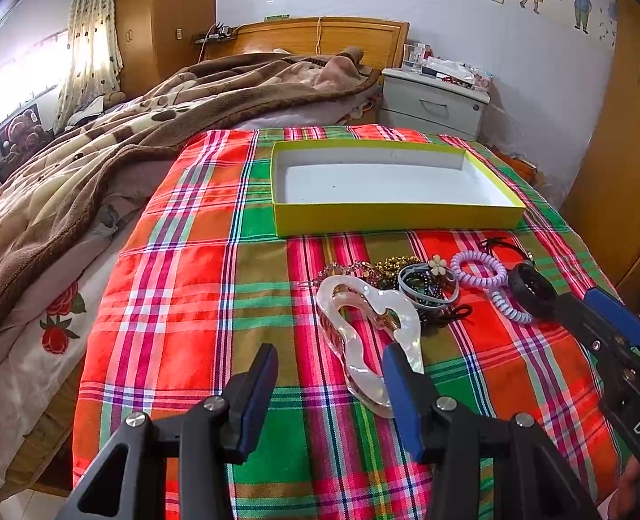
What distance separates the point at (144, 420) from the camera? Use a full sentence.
Relative to the camera, the point at (144, 420) sits at a depth of 6.1 cm.
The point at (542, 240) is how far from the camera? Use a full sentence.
The point at (542, 240) lies at roughly 26.2 cm from the camera.
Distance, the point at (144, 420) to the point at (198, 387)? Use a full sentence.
Measured in 3D, the distance from the point at (144, 420) to the point at (198, 387) is 9.0 cm.
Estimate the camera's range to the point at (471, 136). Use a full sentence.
In this image, the depth of the point at (471, 136) is roughly 83.2 cm.
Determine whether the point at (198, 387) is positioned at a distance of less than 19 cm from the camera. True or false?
True
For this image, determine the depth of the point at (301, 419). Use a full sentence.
The camera sees the point at (301, 419) at a depth of 13.6 cm.
